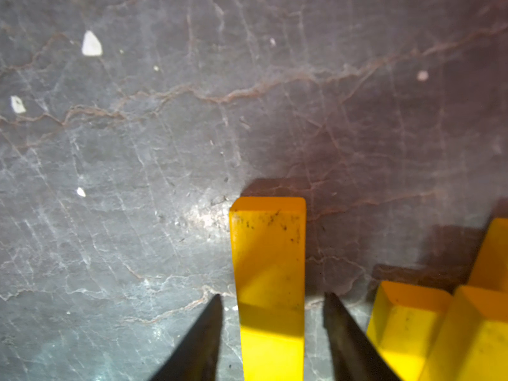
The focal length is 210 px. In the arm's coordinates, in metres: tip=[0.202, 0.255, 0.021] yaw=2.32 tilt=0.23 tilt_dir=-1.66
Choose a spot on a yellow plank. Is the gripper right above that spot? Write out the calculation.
Yellow plank: pixel (507, 336)
Going straight down, the gripper lands at: (273, 308)
Gap right in the picture ≈ 0.075 m
Gap up in the picture ≈ 0.016 m (measured parallel to the ground, though from here the point appears below the landing spot)
Picture right, in the arm's axes = (cos(yaw), sin(yaw)) = (cos(2.32), sin(2.32)) = (-0.681, 0.732)
Picture up, in the arm's axes = (-sin(yaw), cos(yaw)) = (-0.732, -0.681)
Move = gap right × picture right + gap up × picture up = 0.075 × (-0.681, 0.732) + 0.016 × (-0.732, -0.681) = (-0.063, 0.044) m
Goal = tip + move = (0.202, 0.255) + (-0.063, 0.044) = (0.139, 0.299) m
Length of the move = √((-0.063)² + 0.044²) = 0.077 m
Lined up (within 0.02 m)? 0.077 ≥ 0.02, so no
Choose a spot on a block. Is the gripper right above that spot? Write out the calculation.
Block: pixel (266, 220)
Going straight down, the gripper lands at: (273, 308)
Gap right in the picture ≈ -0.003 m
Gap up in the picture ≈ 0.042 m
Picture right, in the arm's axes = (cos(yaw), sin(yaw)) = (cos(2.32), sin(2.32)) = (-0.681, 0.732)
Picture up, in the arm's axes = (-sin(yaw), cos(yaw)) = (-0.732, -0.681)
Move = gap right × picture right + gap up × picture up = -0.003 × (-0.681, 0.732) + 0.042 × (-0.732, -0.681) = (-0.029, -0.031) m
Goal = tip + move = (0.202, 0.255) + (-0.029, -0.031) = (0.173, 0.224) m
Length of the move = √((-0.029)² + (-0.031)²) = 0.042 m
Lined up (within 0.02 m)? 0.042 ≥ 0.02, so no
